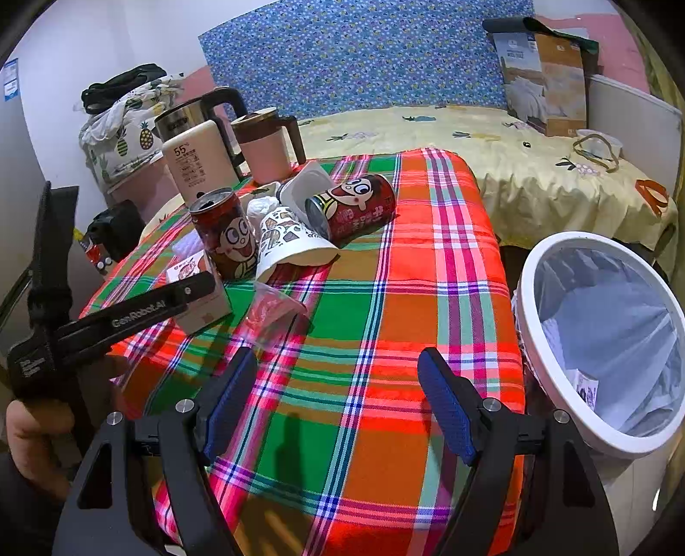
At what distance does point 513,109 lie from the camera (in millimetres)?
968

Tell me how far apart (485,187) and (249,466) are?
62.4 cm

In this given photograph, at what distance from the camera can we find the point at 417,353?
0.164 meters

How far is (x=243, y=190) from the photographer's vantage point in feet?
1.509

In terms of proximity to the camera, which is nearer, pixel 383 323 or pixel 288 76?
pixel 383 323

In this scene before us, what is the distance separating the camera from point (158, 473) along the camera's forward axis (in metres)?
0.113

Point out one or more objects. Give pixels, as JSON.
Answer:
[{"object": "white bin", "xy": [601, 334]}]

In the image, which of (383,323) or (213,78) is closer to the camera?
(383,323)

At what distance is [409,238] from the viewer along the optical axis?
0.250 m

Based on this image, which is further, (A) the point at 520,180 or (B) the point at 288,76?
(B) the point at 288,76

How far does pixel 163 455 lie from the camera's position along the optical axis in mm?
47

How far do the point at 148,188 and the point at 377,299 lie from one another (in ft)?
4.184

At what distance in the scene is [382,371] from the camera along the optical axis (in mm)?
159

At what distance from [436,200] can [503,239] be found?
40.6cm

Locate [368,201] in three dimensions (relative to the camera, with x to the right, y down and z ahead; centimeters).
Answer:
(2.5, -7.5, 25.2)

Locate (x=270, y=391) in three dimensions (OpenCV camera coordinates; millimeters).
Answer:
(-47, 76, 160)

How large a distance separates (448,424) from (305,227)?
218mm

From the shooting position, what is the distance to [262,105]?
127.0 centimetres
